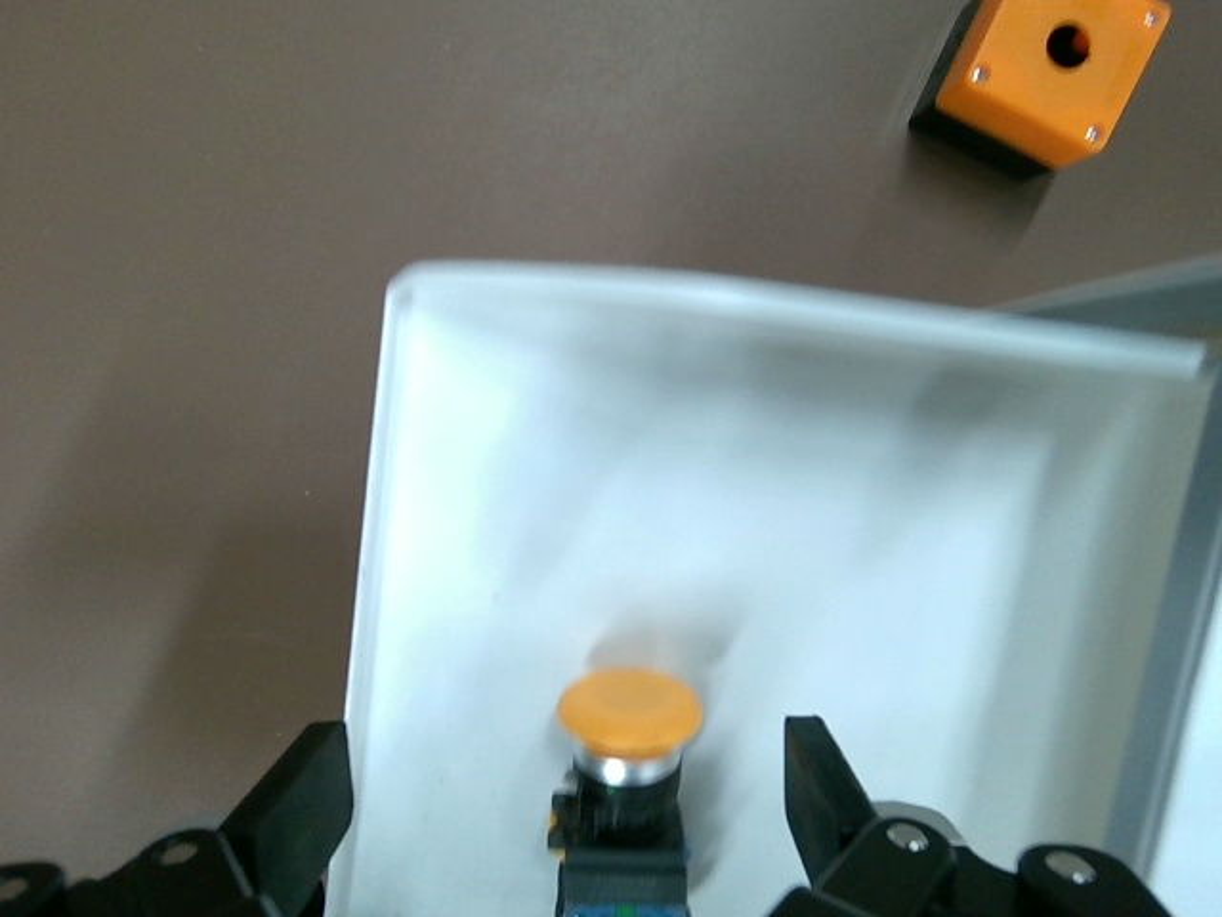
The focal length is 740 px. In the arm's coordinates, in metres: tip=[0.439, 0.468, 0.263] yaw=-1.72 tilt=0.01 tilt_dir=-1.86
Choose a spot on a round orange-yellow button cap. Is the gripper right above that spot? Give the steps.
Round orange-yellow button cap: pixel (631, 709)
Going straight down, the gripper lands at: (575, 632)
Gap right in the image ~ 0.016 m
Gap up in the image ~ -0.017 m
Image right, in the arm's axes = (cos(yaw), sin(yaw)) = (cos(-1.72), sin(-1.72)) = (-0.149, -0.989)
Image up, in the arm's axes = (-sin(yaw), cos(yaw)) = (0.989, -0.149)
Move = gap right * image right + gap up * image up = 0.016 * (-0.149, -0.989) + (-0.017) * (0.989, -0.149) = (-0.019, -0.013) m
Goal = tip + move = (0.439, 0.468) + (-0.019, -0.013) = (0.420, 0.455) m
Distance to move = sqrt((-0.019)**2 + (-0.013)**2) = 0.023 m
Lined up (within 0.02 m)? 0.023 >= 0.02, so no
